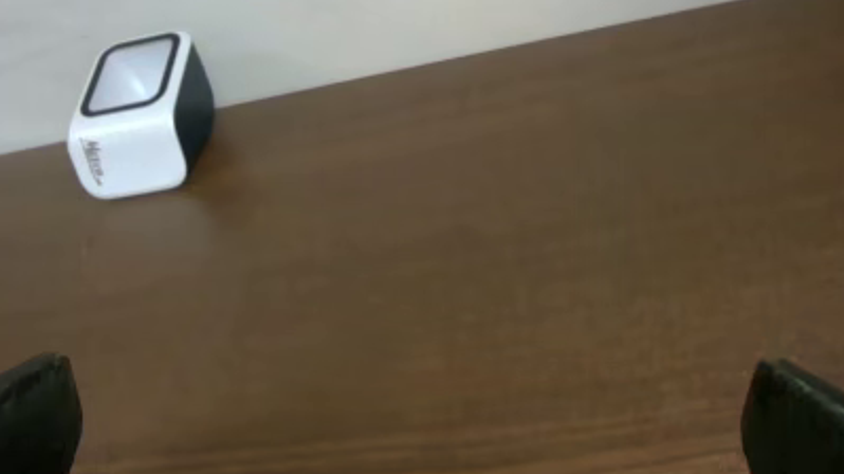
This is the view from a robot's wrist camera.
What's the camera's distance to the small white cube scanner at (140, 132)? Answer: About 51.1 centimetres from the camera.
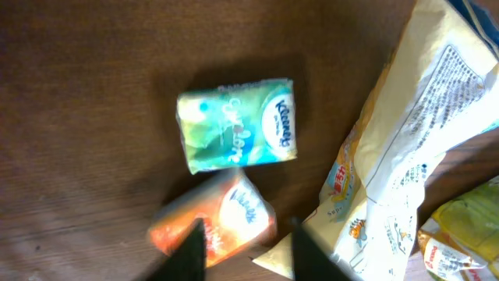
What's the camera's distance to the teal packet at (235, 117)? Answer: About 16.1 centimetres from the camera.
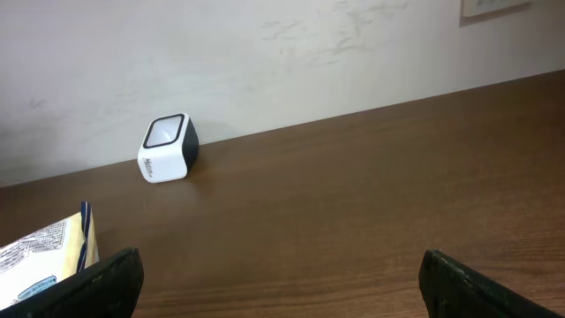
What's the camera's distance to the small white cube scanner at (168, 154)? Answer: About 51.0 centimetres from the camera.
